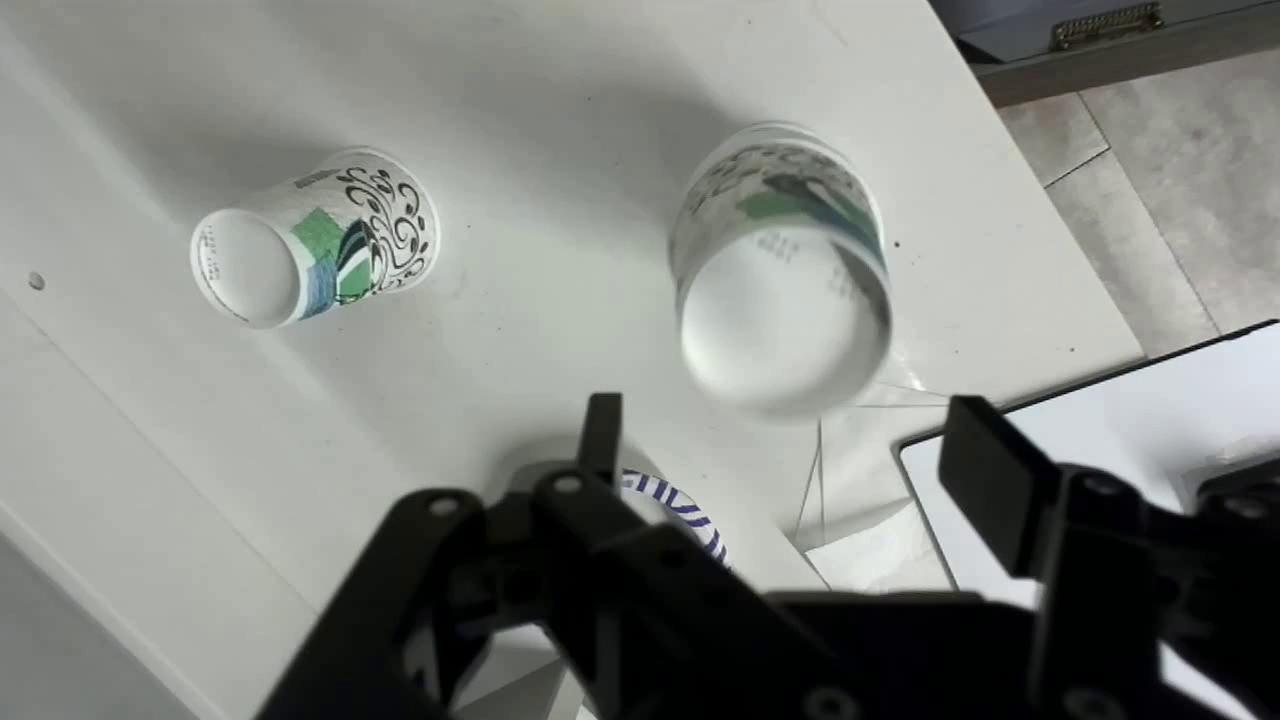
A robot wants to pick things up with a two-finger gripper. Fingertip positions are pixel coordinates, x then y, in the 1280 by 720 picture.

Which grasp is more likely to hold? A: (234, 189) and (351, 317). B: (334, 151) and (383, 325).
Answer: A

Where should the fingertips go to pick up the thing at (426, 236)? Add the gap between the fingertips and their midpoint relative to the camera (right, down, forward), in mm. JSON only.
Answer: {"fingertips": [[258, 167], [338, 325]], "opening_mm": 85, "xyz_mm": [-175, -58, 371]}

